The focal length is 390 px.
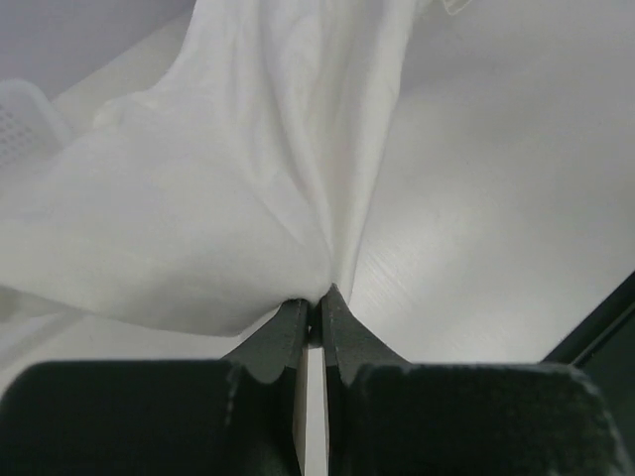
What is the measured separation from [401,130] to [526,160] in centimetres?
17.4

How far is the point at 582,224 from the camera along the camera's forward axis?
20.31 inches

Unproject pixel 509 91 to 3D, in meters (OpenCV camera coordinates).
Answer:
(0.271, -0.215, 0.537)

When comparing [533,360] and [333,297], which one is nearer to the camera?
[333,297]

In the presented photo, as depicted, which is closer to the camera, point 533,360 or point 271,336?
point 271,336

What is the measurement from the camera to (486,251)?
0.512 metres

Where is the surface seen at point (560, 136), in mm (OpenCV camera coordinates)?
(337, -151, 530)

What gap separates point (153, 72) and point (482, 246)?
19.89 inches

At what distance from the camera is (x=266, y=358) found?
0.259 ft

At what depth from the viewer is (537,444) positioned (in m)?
0.030

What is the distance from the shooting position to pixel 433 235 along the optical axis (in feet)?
1.686

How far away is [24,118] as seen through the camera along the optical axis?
0.451 meters

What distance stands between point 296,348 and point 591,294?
559mm

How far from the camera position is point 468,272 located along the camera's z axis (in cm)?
51.0

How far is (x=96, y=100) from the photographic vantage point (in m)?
0.539

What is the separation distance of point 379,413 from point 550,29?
696 mm

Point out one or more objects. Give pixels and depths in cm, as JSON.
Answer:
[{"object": "basket", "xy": [18, 118], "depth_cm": 45.3}]
